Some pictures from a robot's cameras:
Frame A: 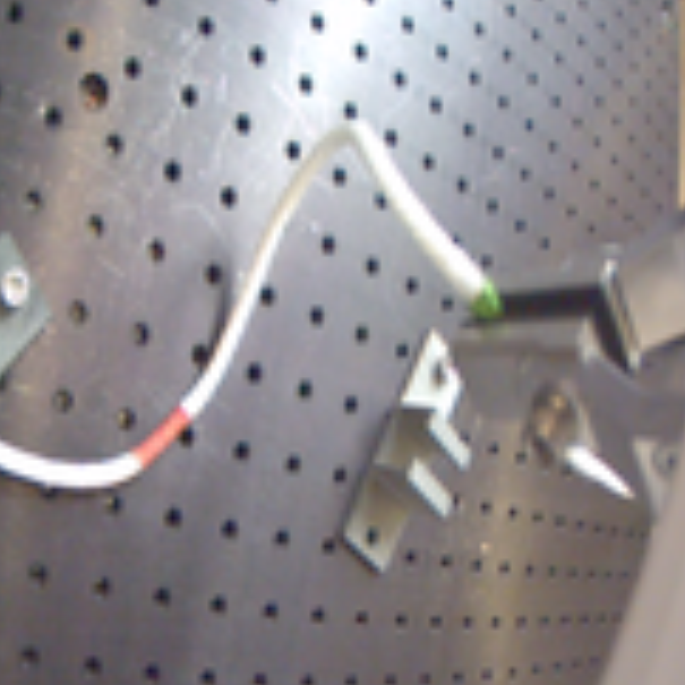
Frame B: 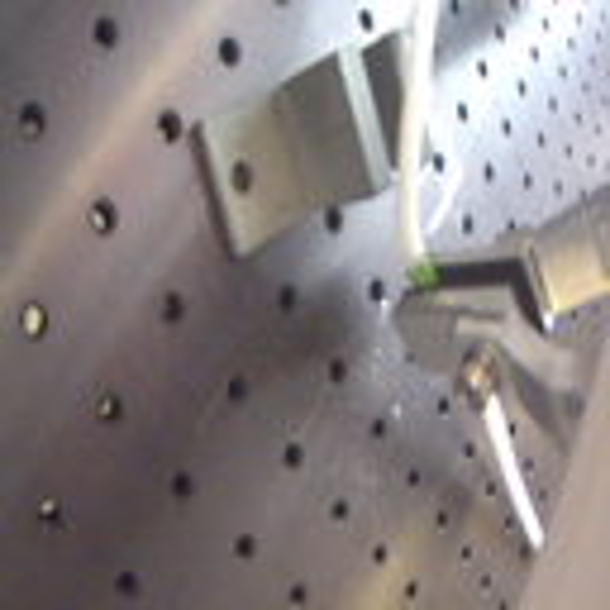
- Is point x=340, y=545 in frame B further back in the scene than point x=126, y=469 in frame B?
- Yes.
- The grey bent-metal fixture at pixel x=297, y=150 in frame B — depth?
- The depth is 0.137 m.
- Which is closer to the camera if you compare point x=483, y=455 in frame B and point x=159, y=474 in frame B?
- Point x=159, y=474 in frame B is closer.
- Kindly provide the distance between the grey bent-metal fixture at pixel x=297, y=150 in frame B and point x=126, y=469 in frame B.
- Straight line: 0.078 m.
